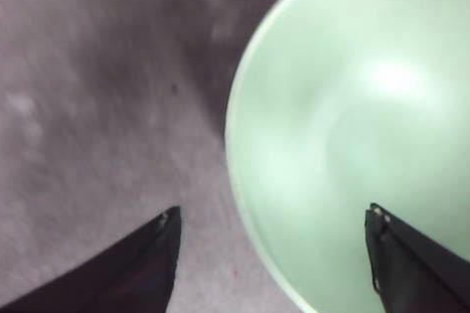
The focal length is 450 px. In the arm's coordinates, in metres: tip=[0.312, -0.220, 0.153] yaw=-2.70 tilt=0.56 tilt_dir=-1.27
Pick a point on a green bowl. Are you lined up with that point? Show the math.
Green bowl: pixel (411, 80)
Spot straight below the gripper: (256, 218)
Gap right in the image ≈ 0.086 m
Gap up in the image ≈ 0.075 m
Image right, in the arm's axes = (cos(yaw), sin(yaw)) = (cos(-2.70), sin(-2.70)) = (-0.904, -0.427)
Image up, in the arm's axes = (-sin(yaw), cos(yaw)) = (0.427, -0.904)
Move = gap right · image right + gap up · image up = 0.086 · (-0.904, -0.427) + 0.075 · (0.427, -0.904) = (-0.046, -0.105) m
Target = tip + move = (0.312, -0.220) + (-0.046, -0.105) = (0.266, -0.325) m
Length of the move = √((-0.046)² + (-0.105)²) = 0.115 m
Lined up (within 0.02 m)? 0.115 ≥ 0.02, so no
